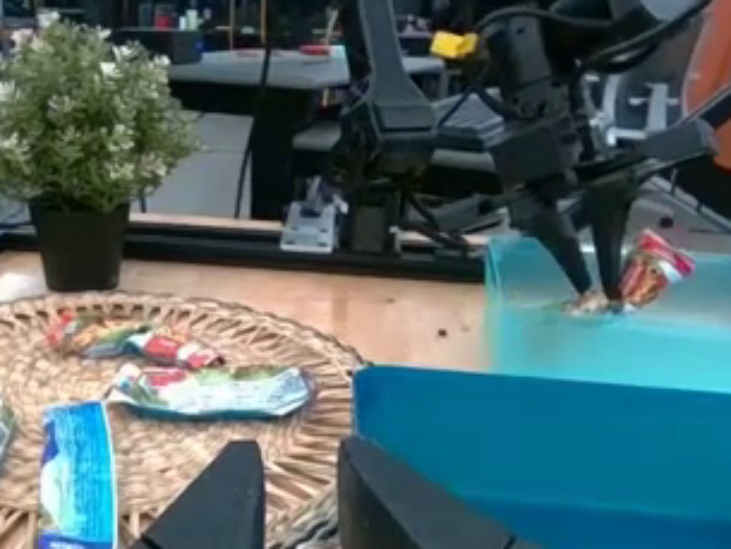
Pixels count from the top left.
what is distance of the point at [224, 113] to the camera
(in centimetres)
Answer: 120.1 centimetres
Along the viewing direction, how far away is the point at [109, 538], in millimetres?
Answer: 305 millimetres
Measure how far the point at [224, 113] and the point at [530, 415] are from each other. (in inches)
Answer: 35.9 inches
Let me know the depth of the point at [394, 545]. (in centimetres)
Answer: 8.1 centimetres
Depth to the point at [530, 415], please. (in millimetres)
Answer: 399 millimetres
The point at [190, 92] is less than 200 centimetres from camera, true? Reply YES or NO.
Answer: YES
